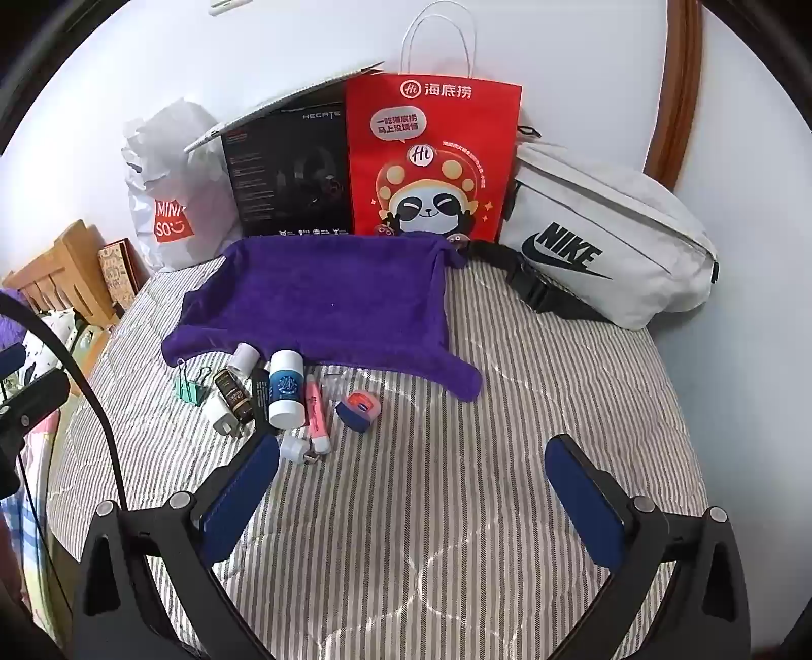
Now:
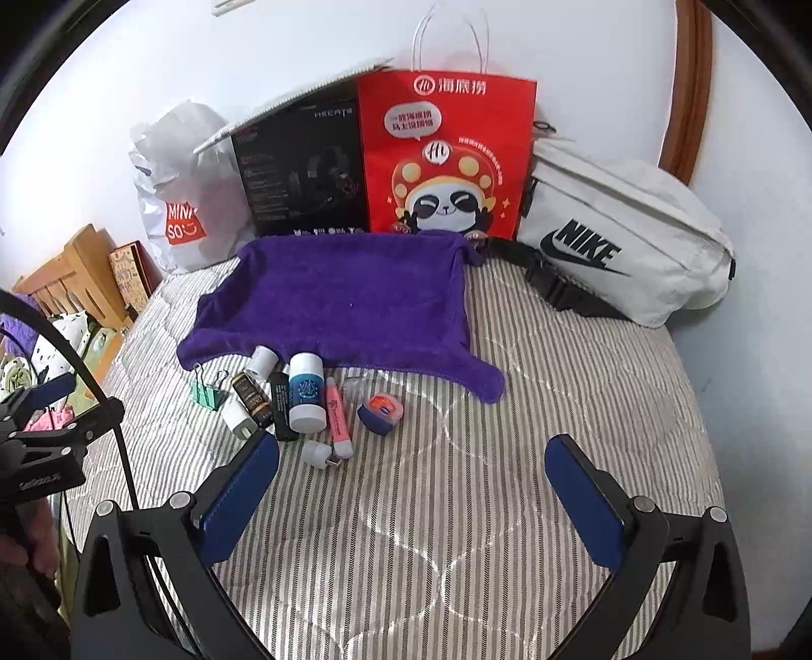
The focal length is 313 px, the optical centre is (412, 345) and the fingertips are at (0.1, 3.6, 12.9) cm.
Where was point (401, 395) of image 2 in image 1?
[380, 392]
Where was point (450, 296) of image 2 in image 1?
[431, 298]
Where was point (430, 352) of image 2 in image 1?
[410, 352]
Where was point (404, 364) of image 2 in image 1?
[384, 363]
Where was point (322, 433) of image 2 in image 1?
[301, 429]
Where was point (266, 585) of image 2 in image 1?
[245, 579]
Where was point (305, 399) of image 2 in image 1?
[285, 395]
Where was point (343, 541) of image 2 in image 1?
[321, 537]
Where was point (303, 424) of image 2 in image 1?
[282, 420]
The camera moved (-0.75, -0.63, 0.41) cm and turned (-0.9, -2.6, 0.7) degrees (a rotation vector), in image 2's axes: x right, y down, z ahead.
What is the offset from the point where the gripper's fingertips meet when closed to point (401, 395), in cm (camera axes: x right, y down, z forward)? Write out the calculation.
In image 1: (380, 392)
Lens distortion: small
With the camera's turn undone = (380, 392) rotated by (0.9, 2.6, -0.7) degrees = (395, 387)
Shift in y = 387 − 395 = -8 px, too small to triangulate
Estimated depth ≈ 31.5 cm
Right of the camera = (x − centre x) × depth / focal length = (401 − 412) × 31.5 / 313 = -1.1 cm
Down from the camera = (y − centre y) × depth / focal length = (395 − 345) × 31.5 / 313 = 5.0 cm
From the fingertips = (right, down, depth) − fingertips = (-1.1, 5.0, 31.5) − (0.1, 3.6, 12.9) = (-1.2, 1.4, 18.6) cm
Between the fingers? no
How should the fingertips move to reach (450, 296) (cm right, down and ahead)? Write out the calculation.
In image 1: (431, 298)
Lens distortion: small
With the camera's turn undone = (431, 298) rotated by (0.9, 2.6, -0.7) degrees = (445, 292)
Shift in x = 445 − 450 = -5 px, too small to triangulate
Estimated depth ≈ 37.5 cm
Right of the camera = (x − centre x) × depth / focal length = (450 − 412) × 37.5 / 313 = 4.6 cm
Down from the camera = (y − centre y) × depth / focal length = (296 − 345) × 37.5 / 313 = -5.9 cm
From the fingertips = (right, down, depth) − fingertips = (4.6, -5.9, 37.5) − (0.1, 3.6, 12.9) = (4.5, -9.5, 24.6) cm
Between the fingers? no
